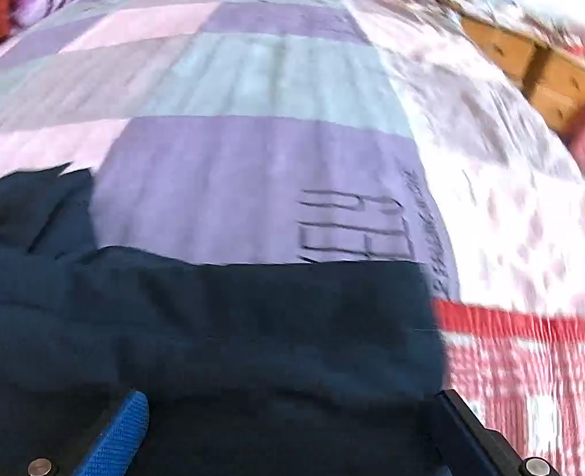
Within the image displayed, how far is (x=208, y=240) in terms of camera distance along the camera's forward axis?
258mm

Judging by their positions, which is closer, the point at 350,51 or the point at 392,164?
the point at 392,164

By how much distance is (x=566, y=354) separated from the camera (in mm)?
221

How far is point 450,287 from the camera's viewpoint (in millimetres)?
250

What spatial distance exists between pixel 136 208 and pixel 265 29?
49.4 centimetres

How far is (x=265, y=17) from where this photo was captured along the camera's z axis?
652 mm

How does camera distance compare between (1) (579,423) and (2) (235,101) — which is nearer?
(1) (579,423)

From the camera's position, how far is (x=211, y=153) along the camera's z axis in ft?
1.07

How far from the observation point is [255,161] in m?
0.32

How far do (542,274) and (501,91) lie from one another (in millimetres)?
472

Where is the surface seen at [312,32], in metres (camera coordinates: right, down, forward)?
(0.037, -0.398, 0.600)

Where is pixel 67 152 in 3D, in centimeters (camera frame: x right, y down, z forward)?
(-24.8, -10.5, 33.1)

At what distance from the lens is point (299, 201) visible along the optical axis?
0.29 m

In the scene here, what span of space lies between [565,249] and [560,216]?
0.06 m

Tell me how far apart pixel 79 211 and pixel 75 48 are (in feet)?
1.99

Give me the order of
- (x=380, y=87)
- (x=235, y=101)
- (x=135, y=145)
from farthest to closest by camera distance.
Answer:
1. (x=380, y=87)
2. (x=235, y=101)
3. (x=135, y=145)

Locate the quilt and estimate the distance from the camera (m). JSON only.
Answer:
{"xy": [246, 173], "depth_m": 0.310}

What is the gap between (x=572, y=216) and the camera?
352 millimetres
